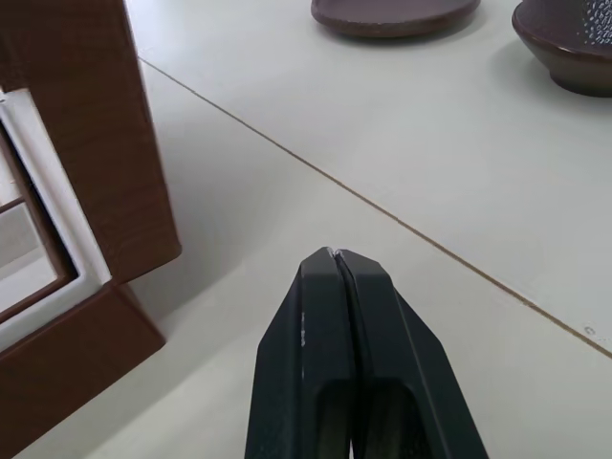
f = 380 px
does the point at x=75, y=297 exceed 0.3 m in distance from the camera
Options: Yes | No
No
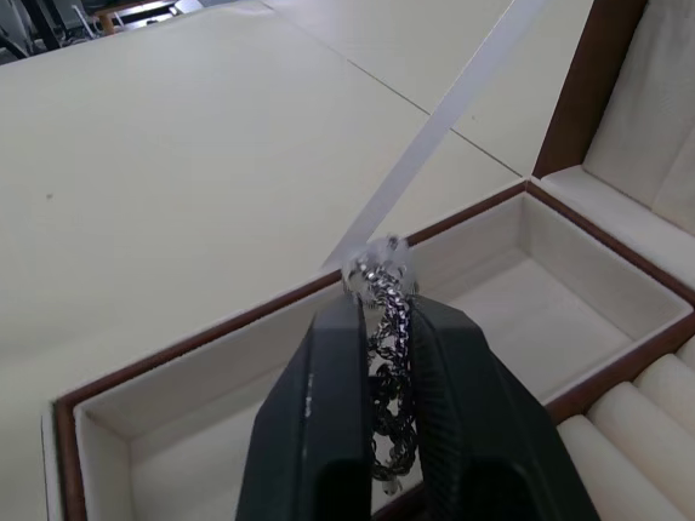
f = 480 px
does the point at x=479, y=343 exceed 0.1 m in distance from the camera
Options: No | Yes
No
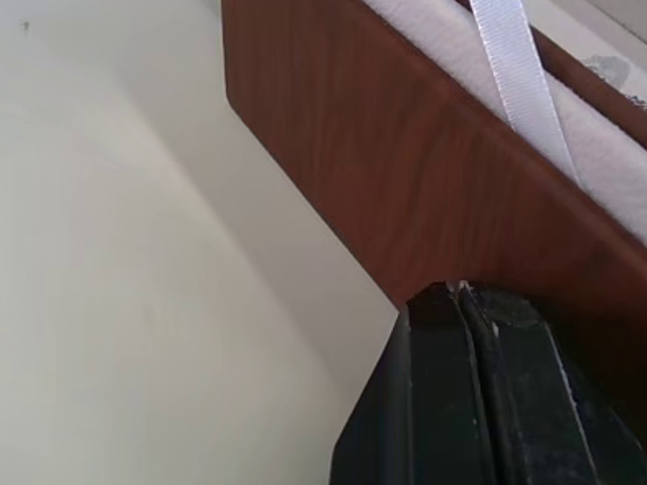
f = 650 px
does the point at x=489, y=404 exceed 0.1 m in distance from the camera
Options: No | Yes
No
